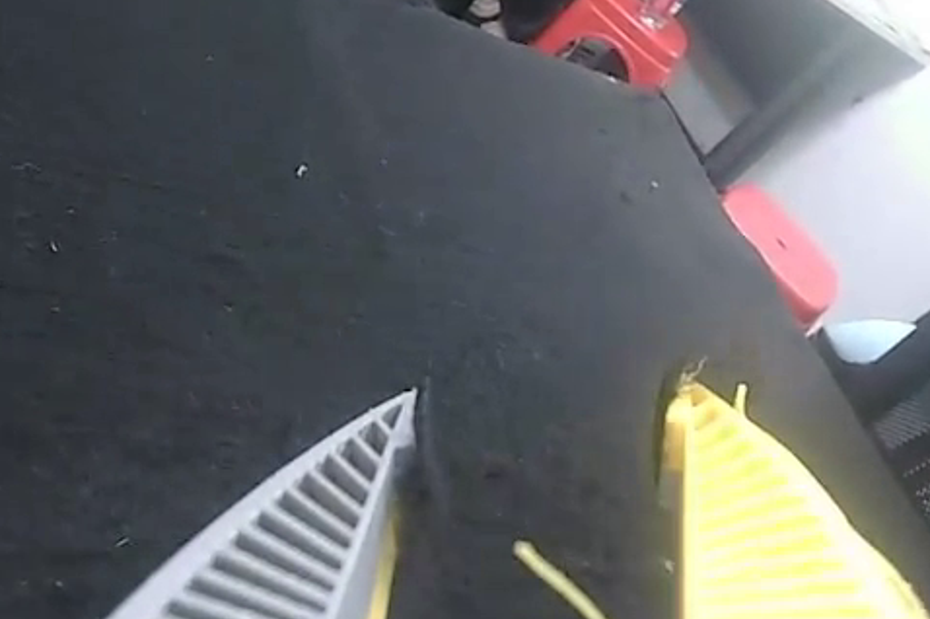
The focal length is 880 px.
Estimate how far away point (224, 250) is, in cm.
25.5
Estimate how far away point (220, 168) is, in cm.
27.5
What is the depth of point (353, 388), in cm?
25.4
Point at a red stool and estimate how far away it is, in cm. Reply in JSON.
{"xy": [609, 2], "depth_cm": 130.6}
